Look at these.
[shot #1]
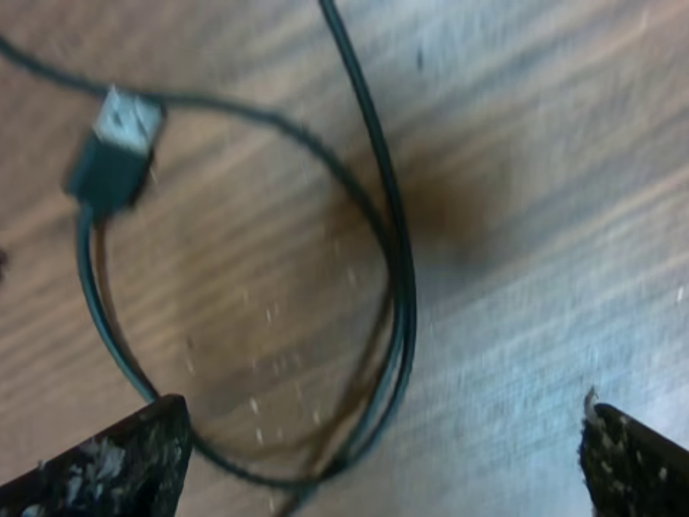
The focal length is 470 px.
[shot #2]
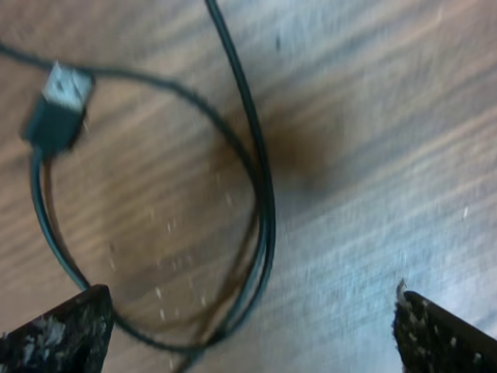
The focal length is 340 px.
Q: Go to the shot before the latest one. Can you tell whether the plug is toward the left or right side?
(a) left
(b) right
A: (a) left
